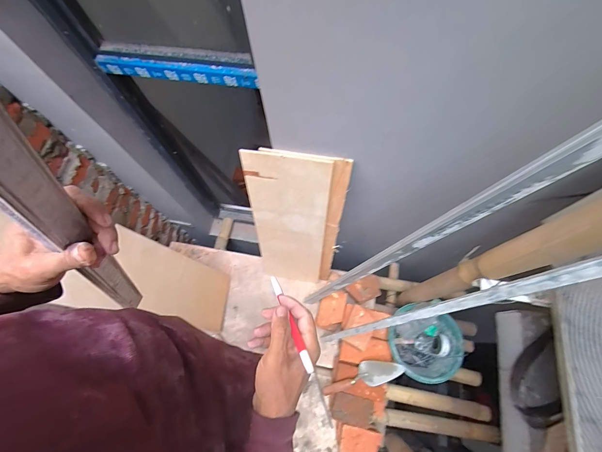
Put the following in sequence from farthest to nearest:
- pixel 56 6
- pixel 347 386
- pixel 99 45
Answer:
pixel 347 386 → pixel 99 45 → pixel 56 6

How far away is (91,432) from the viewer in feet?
0.583

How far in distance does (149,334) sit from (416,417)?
3.913 ft

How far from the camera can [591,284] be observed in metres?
0.502

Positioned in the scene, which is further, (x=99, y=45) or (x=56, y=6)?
(x=99, y=45)

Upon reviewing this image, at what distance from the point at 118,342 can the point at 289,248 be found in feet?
2.871

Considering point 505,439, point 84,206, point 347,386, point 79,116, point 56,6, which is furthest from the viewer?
point 347,386

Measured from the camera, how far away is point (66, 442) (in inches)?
6.49

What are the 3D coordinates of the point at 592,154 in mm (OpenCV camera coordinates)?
(334, -82, 329)

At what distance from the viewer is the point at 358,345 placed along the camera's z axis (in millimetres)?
1083

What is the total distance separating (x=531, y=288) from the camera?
0.376 m

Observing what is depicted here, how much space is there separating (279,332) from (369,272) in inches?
20.22

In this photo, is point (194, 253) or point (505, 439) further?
point (194, 253)

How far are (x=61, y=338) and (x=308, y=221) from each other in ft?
2.419

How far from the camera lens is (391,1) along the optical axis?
44.7 cm

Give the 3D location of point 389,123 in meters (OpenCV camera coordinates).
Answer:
(0.209, -0.243, 0.679)

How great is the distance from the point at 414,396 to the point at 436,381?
0.179 meters

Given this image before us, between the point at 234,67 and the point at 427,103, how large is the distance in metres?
0.438

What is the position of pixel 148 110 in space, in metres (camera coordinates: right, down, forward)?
(-0.457, -0.347, 0.860)

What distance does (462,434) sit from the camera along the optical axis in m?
1.104

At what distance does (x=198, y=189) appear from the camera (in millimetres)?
1256

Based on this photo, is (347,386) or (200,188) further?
(200,188)

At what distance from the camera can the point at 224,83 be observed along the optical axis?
2.255ft
